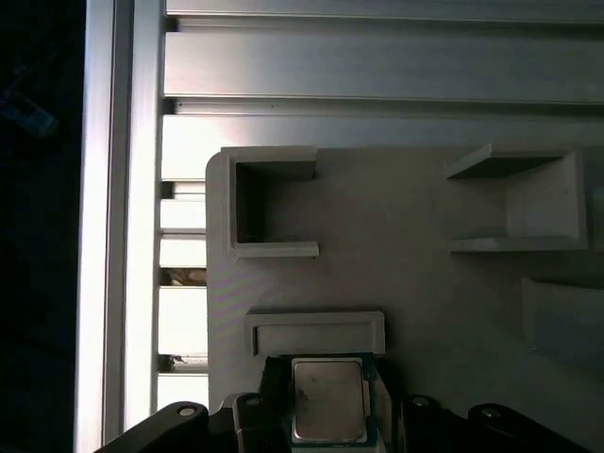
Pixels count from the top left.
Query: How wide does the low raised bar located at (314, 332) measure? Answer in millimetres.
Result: 17 millimetres.
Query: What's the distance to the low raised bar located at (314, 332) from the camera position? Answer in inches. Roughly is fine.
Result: 6 inches.
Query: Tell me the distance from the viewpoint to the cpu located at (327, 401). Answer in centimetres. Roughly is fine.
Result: 15 centimetres.
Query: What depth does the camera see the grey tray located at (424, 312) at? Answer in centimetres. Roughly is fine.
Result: 17 centimetres.
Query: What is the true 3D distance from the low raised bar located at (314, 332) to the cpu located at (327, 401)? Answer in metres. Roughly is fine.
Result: 0.03 metres.
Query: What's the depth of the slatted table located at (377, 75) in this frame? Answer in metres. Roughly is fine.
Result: 0.18 metres.
